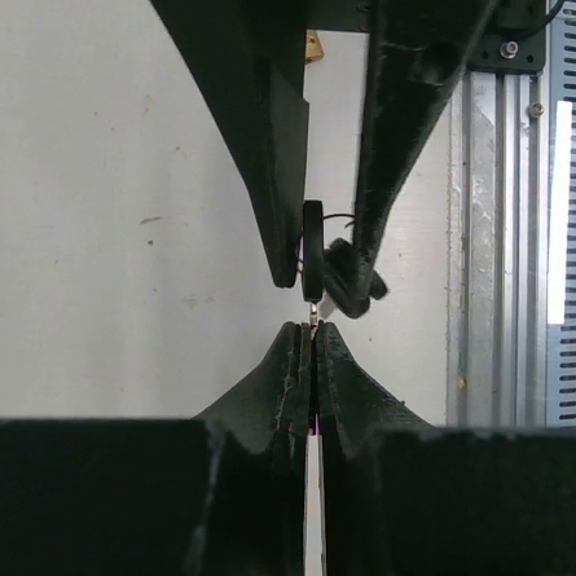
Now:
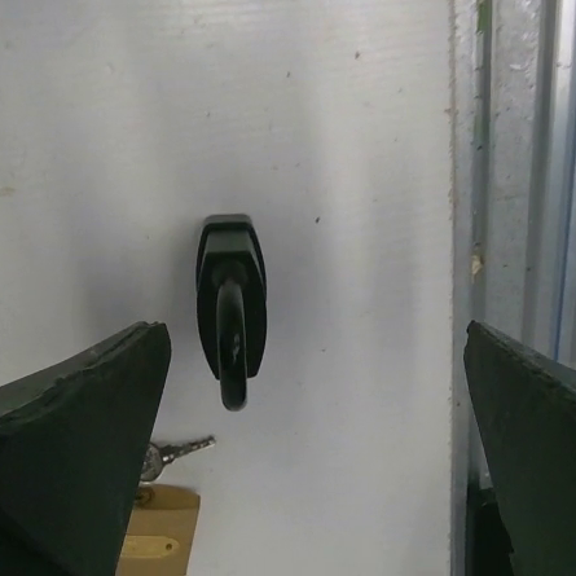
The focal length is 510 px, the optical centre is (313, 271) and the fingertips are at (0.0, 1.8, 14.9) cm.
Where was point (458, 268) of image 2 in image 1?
[450, 382]
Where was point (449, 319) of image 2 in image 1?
[444, 414]
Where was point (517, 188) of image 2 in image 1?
[484, 336]
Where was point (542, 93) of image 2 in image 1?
[498, 286]
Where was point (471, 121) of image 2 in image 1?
[458, 296]
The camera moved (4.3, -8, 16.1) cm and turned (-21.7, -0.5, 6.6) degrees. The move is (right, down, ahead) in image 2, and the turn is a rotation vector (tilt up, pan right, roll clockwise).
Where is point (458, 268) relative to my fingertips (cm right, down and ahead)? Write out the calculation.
In image 1: (450, 382)
Lens distortion: small
Corrected for the turn = (450, 382) rotated by (21.7, 0.5, -6.6) degrees = (455, 170)
Shift in y = 170 - 268 = -98 px
Pixels from centre = 170 - 271 = -101 px
Depth = (focal length × move down - pixels from centre × move ahead) / shift = (510 × (-8) - (-101) × 16.1) / (-98) = (-4080 - (-1626.1)) / (-98) = -2453.9 / (-98) = 25.0 cm
Right of the camera = (x - centre x) × depth / focal length = (458 - 313) × 25.0 / 510 = 7.1 cm
Down from the camera = (y - centre y) × depth / focal length = (268 - 271) × 25.0 / 510 = -0.1 cm
Offset = (right, down, depth) - fingertips = (7.1, -0.1, 25.0) - (0.0, 1.8, 14.9) = (7.1, -1.9, 10.1) cm
Is that point where the fingertips would close? no
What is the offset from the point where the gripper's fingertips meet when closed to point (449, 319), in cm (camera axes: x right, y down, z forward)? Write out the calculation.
In image 1: (444, 414)
Lens distortion: small
Corrected for the turn = (444, 414) rotated by (21.7, 0.5, -6.6) degrees = (449, 202)
Shift in y = 202 - 319 = -117 px
Pixels from centre = 202 - 271 = -69 px
Depth = (focal length × move down - pixels from centre × move ahead) / shift = (510 × (-8) - (-69) × 16.1) / (-117) = (-4080 - (-1110.9)) / (-117) = -2969.1 / (-117) = 25.4 cm
Right of the camera = (x - centre x) × depth / focal length = (449 - 313) × 25.4 / 510 = 6.8 cm
Down from the camera = (y - centre y) × depth / focal length = (319 - 271) × 25.4 / 510 = 2.4 cm
Offset = (right, down, depth) - fingertips = (6.8, 2.4, 25.4) - (0.0, 1.8, 14.9) = (6.8, 0.6, 10.5) cm
Is that point where the fingertips would close? no
